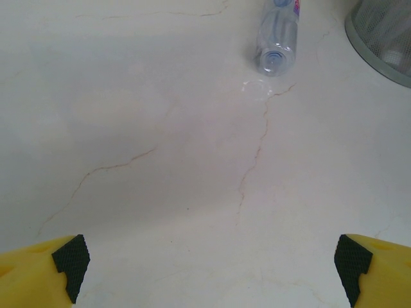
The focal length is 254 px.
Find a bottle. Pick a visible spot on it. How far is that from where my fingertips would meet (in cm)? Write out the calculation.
Where the fingertips would meet: at (209, 247), depth ≈ 9.4 cm
Bottle: at (277, 35), depth ≈ 32.4 cm
Forward = object depth - fingertip depth = 32.4 - 9.4 = 23.0 cm
Right of the fingertips ≈ 9.1 cm
Down from the fingertips ≈ -18.7 cm
Total distance = sqrt(forward^2 + right^2 + down^2) = sqrt(23.0^2 + 9.1^2 + (-18.7)^2) = 31.0 cm
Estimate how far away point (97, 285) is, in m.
0.205
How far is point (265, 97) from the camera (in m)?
0.341
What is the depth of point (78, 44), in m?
0.308
